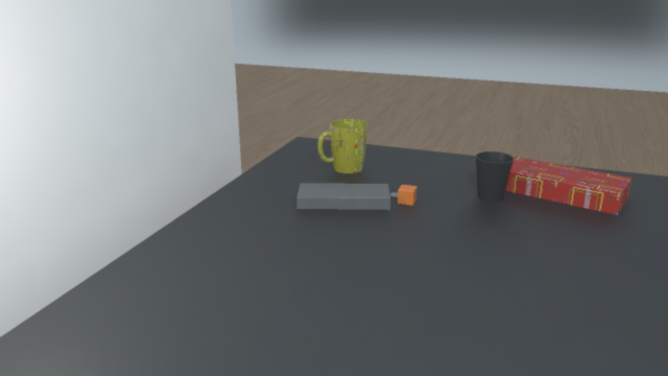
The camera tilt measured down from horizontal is 22°.
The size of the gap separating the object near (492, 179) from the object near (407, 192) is 11.6 cm.
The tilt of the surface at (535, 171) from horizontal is 2°.
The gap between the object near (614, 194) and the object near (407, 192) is 17.4 cm.
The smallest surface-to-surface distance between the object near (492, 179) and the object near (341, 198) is 16.7 cm.
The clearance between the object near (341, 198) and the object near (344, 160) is 11.4 cm.
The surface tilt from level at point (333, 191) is 0°.
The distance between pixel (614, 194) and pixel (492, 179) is 21.0 cm.
